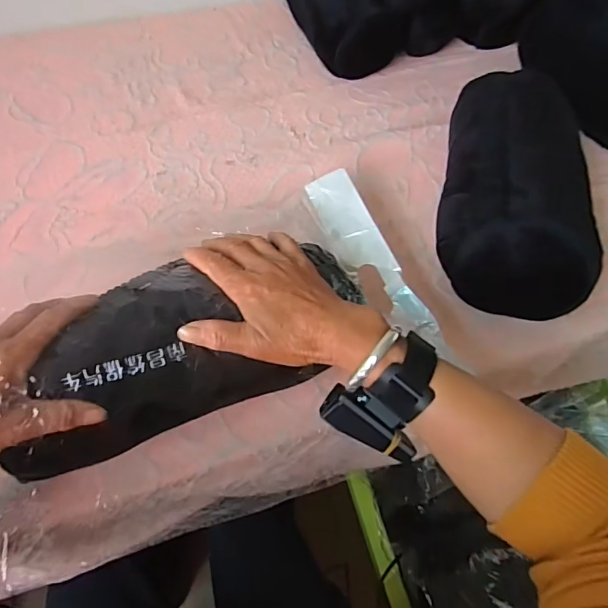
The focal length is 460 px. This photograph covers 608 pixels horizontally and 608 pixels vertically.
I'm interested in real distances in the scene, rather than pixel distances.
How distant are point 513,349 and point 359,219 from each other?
0.204 metres

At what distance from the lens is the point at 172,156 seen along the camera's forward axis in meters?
0.596

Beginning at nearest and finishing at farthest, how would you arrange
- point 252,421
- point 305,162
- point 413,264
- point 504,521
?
point 504,521, point 252,421, point 413,264, point 305,162

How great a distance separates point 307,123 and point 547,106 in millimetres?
290

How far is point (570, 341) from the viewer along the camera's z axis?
518mm

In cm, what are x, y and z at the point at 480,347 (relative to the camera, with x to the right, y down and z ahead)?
(17.5, 4.2, 51.3)

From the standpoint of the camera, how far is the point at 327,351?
34.4 cm

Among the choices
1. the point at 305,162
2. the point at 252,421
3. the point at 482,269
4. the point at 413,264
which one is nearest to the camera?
the point at 252,421

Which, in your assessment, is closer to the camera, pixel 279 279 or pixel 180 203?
pixel 279 279

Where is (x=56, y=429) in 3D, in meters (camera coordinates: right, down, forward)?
(-0.174, 0.087, 0.308)

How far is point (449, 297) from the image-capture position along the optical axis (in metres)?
0.520

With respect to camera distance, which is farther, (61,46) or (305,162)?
(61,46)

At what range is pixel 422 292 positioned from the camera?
1.739ft

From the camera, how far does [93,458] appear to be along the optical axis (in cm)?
34.2

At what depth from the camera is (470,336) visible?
512 millimetres

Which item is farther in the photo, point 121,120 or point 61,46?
point 61,46

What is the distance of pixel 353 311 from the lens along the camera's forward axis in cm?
35.5

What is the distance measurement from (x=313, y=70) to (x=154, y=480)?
65.1cm

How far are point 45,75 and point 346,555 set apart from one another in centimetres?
83.8

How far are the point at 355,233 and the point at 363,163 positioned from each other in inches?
6.82

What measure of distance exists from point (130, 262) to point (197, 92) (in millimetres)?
327

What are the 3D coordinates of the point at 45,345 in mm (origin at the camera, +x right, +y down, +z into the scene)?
(-185, 29, 310)

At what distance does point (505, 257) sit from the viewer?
1.533 ft
